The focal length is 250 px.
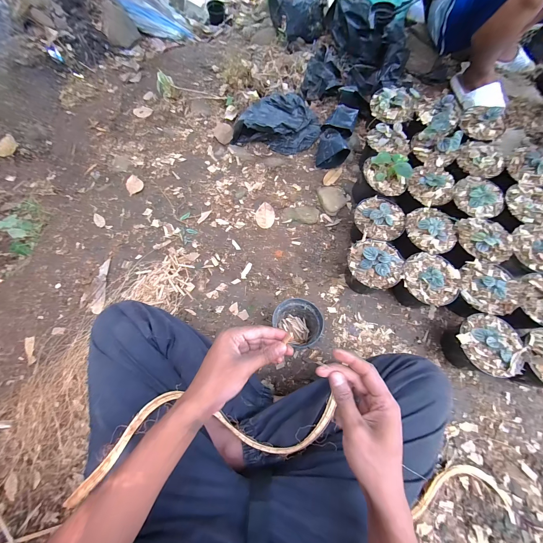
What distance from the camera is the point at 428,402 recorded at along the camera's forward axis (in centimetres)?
41.5

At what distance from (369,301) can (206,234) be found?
54.9cm

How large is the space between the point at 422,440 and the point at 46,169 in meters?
1.487

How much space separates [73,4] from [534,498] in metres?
2.587

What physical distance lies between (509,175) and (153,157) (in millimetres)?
1222

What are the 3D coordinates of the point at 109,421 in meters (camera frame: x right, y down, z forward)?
(-0.269, 0.249, 0.417)

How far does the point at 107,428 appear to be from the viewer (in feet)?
1.357

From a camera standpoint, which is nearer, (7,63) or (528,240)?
(528,240)

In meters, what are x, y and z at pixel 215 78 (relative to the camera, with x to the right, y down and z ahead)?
(-0.265, -0.907, 1.180)

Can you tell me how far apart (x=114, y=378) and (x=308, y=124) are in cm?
99.1

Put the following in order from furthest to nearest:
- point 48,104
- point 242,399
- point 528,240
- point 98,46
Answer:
point 98,46
point 48,104
point 528,240
point 242,399

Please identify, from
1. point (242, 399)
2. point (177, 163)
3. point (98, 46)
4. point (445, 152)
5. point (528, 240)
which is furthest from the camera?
point (98, 46)

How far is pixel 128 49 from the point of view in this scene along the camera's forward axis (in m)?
1.325

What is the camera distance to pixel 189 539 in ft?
1.131

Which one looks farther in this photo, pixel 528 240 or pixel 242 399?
pixel 528 240

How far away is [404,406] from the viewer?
412 mm

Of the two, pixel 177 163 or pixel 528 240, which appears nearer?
pixel 528 240

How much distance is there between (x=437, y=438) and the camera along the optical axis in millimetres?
407

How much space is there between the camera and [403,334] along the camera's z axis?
71.2 centimetres

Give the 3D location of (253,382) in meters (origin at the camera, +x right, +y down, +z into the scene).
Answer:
(-0.039, 0.245, 0.554)

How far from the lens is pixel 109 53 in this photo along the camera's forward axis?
128.2 cm

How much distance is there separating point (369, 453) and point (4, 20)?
7.238 ft

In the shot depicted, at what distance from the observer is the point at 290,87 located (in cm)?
97.3
